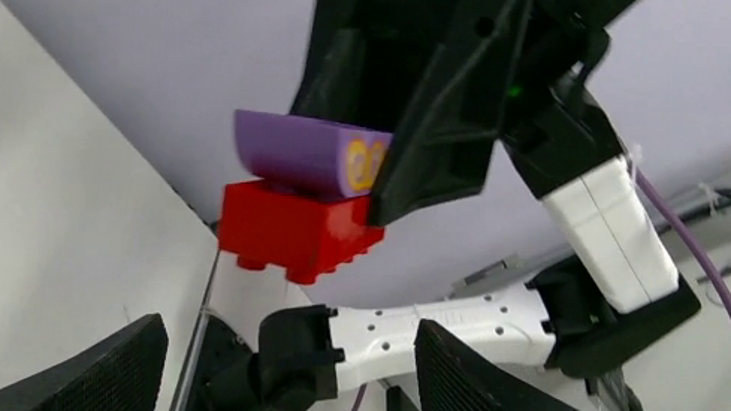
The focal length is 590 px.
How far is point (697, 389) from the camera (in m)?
1.084
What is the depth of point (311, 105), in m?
0.206
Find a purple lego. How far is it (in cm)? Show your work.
Pixel: (323, 159)
Edges: (300, 192), (314, 120)
Apparent span = sqrt((314 - 300)**2 + (192 - 120)**2) = 73 px
Physical span ~ 2.0 cm
Depth = focal length * physical span / apparent span = 590 * 2.0 / 73 = 16.2 cm
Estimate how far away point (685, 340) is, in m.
1.019
